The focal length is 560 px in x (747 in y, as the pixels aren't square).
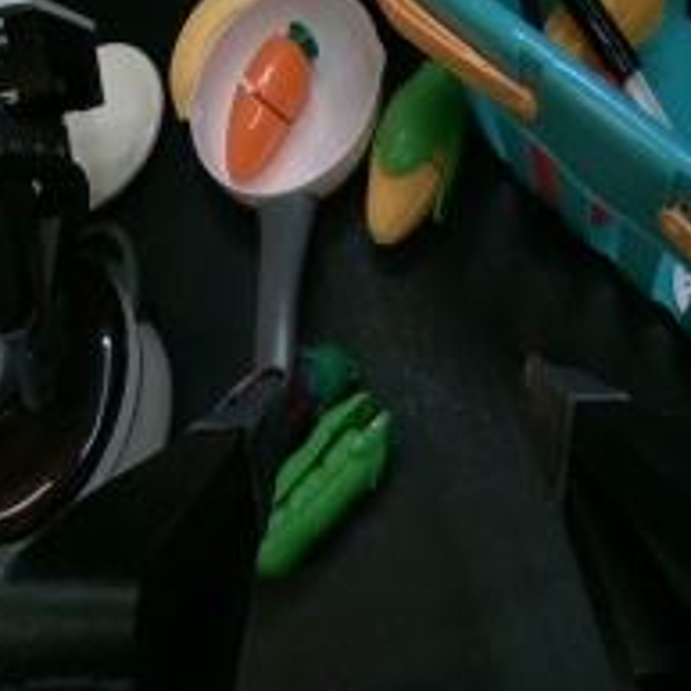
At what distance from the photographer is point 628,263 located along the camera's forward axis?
253mm

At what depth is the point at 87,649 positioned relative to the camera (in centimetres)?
7.2

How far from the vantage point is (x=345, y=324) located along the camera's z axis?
1.022ft

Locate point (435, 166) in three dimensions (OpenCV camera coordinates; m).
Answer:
(0.047, -0.070, 0.289)

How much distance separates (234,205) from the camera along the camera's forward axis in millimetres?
356

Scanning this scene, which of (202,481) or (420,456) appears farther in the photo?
(420,456)

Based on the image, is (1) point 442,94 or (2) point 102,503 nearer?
(2) point 102,503

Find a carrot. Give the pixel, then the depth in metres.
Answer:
[270,94], 0.333 metres

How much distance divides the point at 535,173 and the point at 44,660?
0.829ft

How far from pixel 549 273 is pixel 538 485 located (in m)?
0.08

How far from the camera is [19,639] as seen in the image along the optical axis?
73 millimetres

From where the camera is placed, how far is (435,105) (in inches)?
11.25

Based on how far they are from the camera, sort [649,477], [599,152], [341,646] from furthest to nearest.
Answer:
1. [341,646]
2. [599,152]
3. [649,477]

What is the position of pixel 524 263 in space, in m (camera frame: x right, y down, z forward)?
(0.095, -0.033, 0.293)

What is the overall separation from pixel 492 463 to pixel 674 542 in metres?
0.19

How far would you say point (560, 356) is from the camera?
0.897 feet

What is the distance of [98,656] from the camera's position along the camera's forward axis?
0.236 feet

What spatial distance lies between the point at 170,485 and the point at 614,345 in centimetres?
23.6
